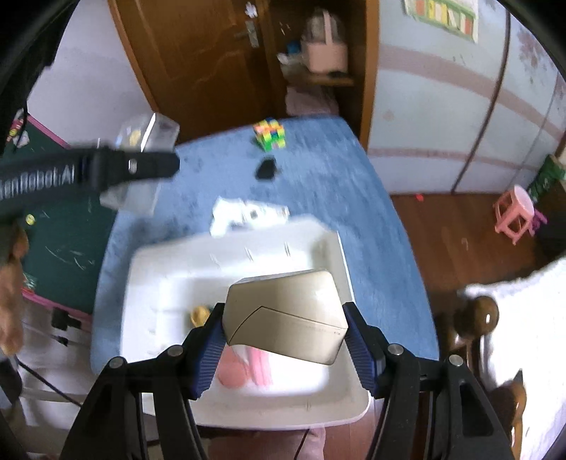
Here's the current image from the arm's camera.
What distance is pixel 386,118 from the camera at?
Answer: about 74.6 cm
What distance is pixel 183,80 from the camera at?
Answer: about 95.7 cm
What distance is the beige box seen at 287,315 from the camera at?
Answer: about 9.3 cm
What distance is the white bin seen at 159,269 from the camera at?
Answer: about 33.1 cm
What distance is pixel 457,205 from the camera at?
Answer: about 112.3 cm
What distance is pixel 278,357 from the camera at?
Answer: about 27.5 cm
